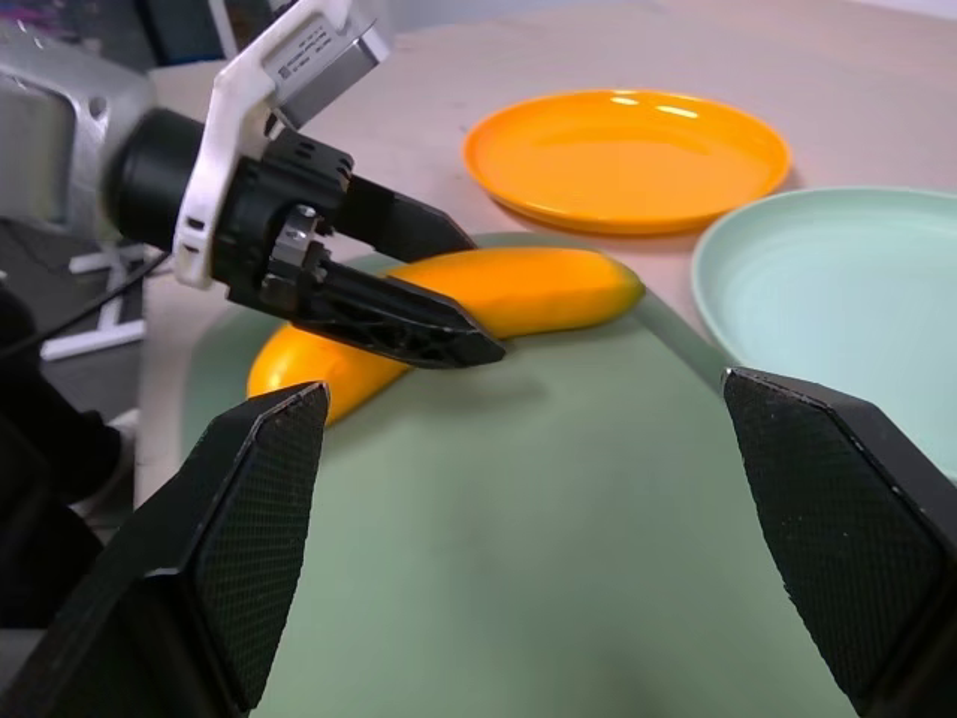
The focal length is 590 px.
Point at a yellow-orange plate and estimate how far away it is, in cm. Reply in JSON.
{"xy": [655, 141], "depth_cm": 41.2}
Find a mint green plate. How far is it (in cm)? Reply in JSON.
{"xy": [782, 307], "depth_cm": 25.7}
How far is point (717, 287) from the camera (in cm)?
26.9
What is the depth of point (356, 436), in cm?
22.6
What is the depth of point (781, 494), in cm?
8.5
